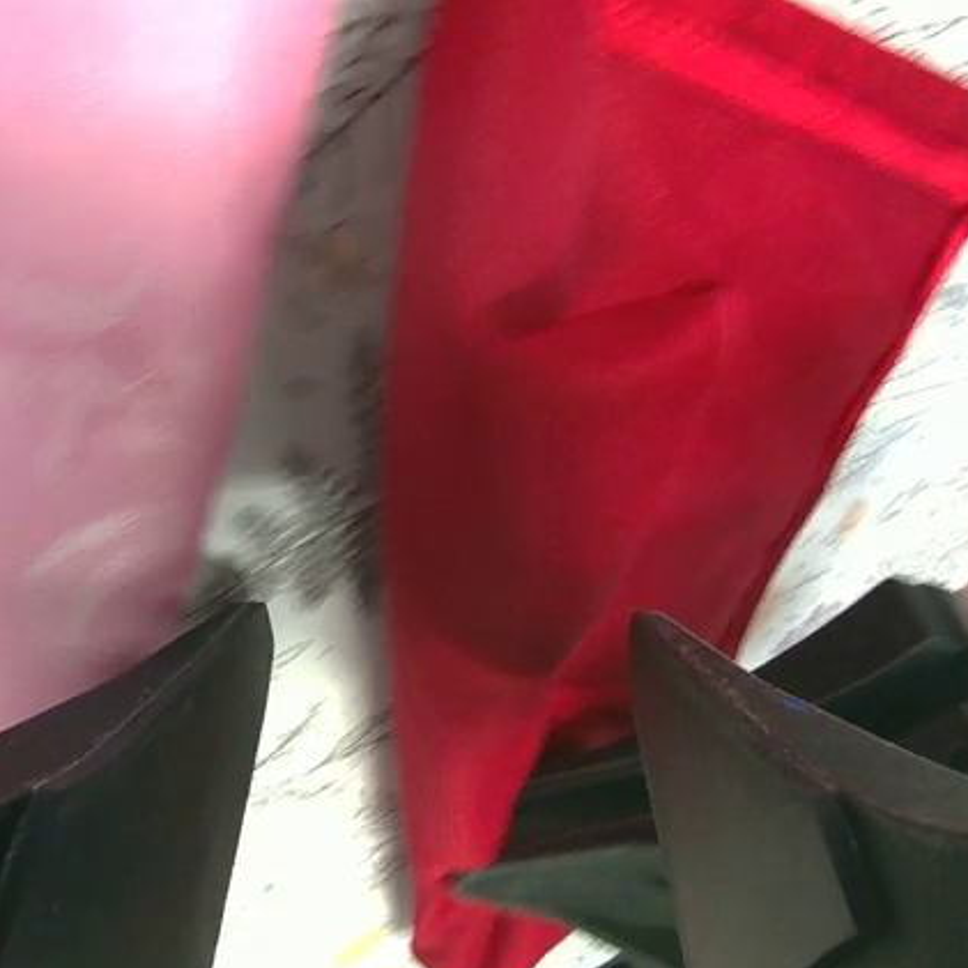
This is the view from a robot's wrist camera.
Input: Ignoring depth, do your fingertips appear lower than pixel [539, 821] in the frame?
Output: no
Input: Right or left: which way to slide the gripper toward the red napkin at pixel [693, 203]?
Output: right
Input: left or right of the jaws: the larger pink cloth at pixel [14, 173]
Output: left
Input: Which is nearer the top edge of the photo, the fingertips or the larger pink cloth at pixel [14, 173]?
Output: the larger pink cloth at pixel [14, 173]
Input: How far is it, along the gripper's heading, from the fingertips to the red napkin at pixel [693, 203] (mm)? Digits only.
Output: 61
